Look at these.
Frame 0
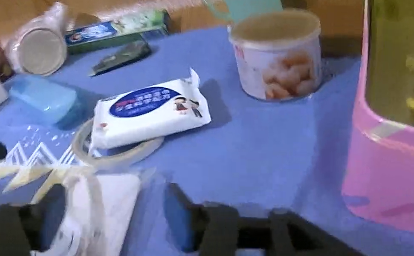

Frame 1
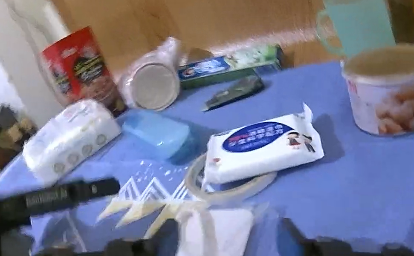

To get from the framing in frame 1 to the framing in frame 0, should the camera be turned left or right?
right
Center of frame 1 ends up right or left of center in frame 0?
left
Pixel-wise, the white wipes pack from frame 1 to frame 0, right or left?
left
